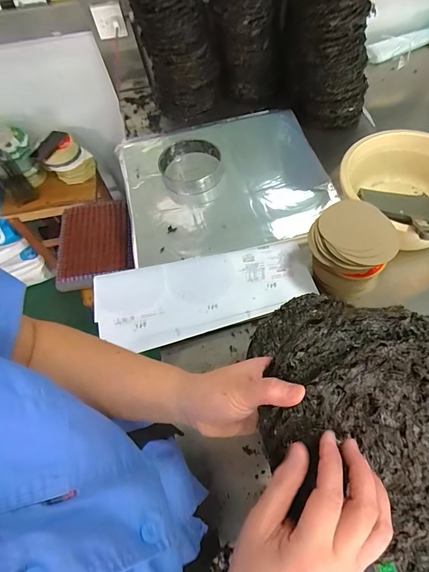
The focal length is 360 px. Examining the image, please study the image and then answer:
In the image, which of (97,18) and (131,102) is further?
(131,102)

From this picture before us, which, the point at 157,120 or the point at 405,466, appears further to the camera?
the point at 157,120

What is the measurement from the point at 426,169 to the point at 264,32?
2.043ft

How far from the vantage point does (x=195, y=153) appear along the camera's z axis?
112.0 cm

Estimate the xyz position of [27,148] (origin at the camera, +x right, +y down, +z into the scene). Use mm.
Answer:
(-711, -539, 1545)

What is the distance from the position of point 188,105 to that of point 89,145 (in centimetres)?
68.4

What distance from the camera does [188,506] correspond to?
466 millimetres

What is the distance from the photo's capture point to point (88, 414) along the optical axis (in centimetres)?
31.6

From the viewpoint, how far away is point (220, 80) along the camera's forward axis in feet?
3.88

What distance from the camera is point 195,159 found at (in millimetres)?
1126

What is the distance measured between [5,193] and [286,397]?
5.244ft

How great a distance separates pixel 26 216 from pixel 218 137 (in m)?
0.87

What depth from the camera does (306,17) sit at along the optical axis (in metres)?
0.94

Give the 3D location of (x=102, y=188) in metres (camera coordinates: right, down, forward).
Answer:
(-0.535, -0.490, 1.910)

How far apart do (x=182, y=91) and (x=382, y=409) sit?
1.20 meters

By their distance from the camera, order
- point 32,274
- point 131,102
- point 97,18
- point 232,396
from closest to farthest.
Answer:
1. point 232,396
2. point 97,18
3. point 131,102
4. point 32,274

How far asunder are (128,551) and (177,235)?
2.607 ft

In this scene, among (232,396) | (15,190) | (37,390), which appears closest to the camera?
(37,390)

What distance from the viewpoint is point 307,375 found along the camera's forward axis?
0.29m

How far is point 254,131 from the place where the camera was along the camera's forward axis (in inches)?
45.74

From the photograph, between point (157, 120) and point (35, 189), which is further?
point (35, 189)

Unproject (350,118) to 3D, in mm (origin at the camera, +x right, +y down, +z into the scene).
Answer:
(447, -544, 1103)

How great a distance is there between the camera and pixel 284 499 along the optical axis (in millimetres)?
251
